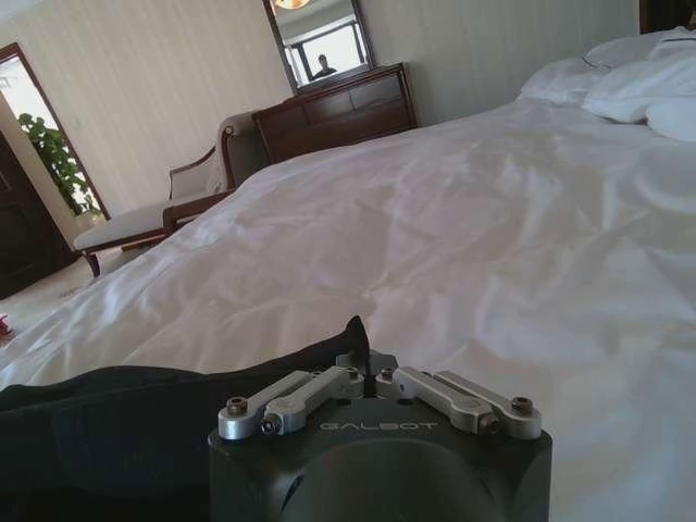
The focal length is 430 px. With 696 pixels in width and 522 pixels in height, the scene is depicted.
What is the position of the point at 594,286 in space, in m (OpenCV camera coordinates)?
(0.201, 0.018, 0.338)

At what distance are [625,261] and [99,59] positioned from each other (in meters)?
4.50

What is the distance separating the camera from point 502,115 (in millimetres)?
1194

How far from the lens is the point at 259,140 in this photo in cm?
351.6

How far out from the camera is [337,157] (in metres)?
1.41

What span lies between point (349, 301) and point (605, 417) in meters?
0.28

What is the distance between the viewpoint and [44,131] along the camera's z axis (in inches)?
173.13

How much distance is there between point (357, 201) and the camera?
81.0cm

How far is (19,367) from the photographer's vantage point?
549mm

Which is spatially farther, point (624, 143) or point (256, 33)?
point (256, 33)

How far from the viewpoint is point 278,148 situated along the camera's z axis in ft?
10.65

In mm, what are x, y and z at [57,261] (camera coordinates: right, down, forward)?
(-3151, -28, 4657)

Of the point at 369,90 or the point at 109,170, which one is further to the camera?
the point at 109,170

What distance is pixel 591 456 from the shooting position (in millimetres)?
225

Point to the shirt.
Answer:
(143, 418)

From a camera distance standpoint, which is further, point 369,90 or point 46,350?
point 369,90

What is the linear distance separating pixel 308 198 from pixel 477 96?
9.123 ft

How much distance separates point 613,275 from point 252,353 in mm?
332
